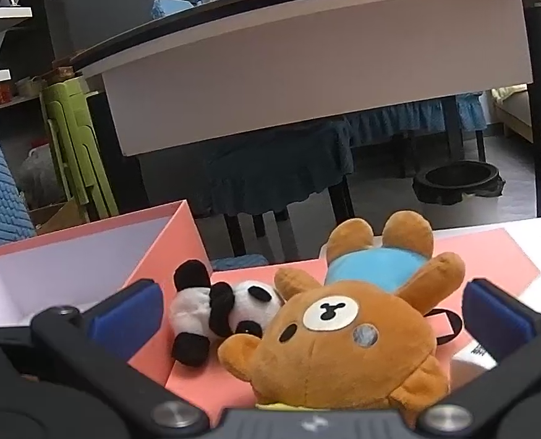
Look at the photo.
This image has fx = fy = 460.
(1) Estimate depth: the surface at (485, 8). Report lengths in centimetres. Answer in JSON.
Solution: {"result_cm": 54.9}
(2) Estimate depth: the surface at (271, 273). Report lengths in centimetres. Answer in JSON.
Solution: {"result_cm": 49.4}
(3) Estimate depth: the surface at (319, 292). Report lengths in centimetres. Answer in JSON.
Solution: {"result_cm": 28.6}
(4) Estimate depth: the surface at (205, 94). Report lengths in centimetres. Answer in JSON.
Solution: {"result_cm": 67.3}
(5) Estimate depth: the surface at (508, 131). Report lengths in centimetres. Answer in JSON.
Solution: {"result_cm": 193.4}
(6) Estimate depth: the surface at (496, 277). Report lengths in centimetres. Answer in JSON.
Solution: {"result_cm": 38.6}
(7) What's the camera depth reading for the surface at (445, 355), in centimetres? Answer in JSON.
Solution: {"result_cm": 31.3}
